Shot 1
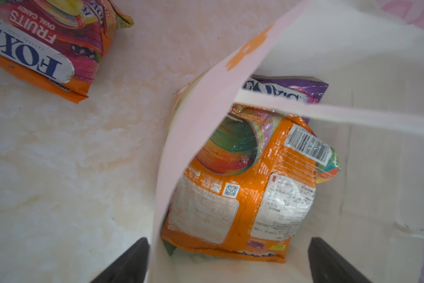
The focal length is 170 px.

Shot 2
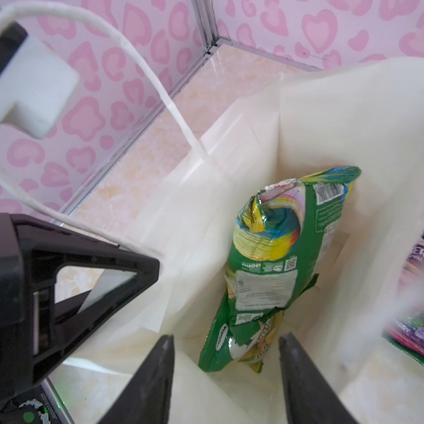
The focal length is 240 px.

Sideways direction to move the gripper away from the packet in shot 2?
left
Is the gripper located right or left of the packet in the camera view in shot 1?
right
